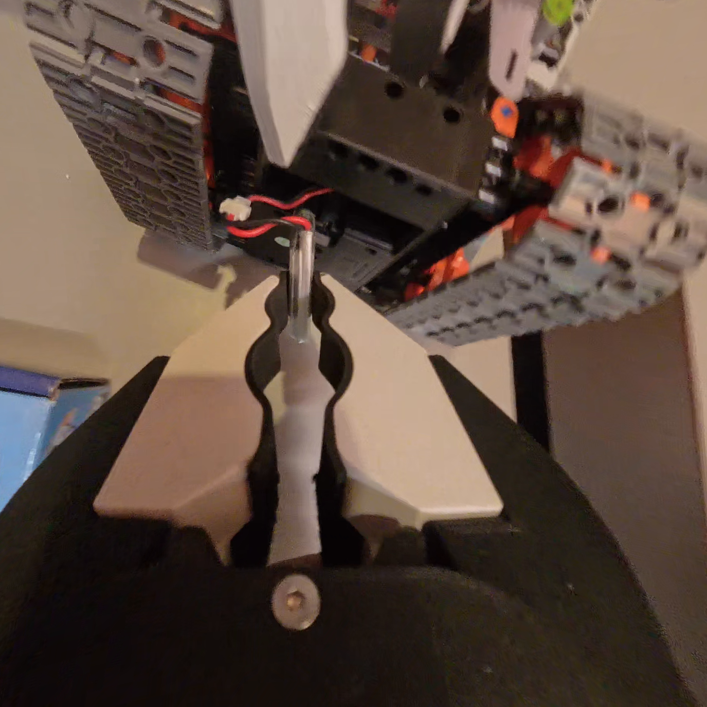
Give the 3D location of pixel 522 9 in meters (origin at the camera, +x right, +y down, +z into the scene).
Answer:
(0.051, -0.107, 0.127)

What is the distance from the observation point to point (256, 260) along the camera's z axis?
7.74 inches

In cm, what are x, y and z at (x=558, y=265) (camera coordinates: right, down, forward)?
(4.9, -2.3, 11.0)

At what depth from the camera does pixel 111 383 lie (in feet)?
0.575

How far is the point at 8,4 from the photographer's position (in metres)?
0.164

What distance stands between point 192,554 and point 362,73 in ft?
0.354

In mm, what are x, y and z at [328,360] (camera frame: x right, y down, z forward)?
(-8, 1, 108)

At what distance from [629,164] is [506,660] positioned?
98mm

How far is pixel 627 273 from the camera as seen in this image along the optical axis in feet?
0.348

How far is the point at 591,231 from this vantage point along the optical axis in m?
0.101

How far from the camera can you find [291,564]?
0.196 m

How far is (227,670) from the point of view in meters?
0.046

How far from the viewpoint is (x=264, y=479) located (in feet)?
0.238

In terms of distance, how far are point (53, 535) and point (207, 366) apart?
0.040 metres

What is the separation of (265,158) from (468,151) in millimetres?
56

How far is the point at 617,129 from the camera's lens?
0.320ft

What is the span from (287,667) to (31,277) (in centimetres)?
19.5

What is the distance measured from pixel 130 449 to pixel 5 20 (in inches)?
9.36
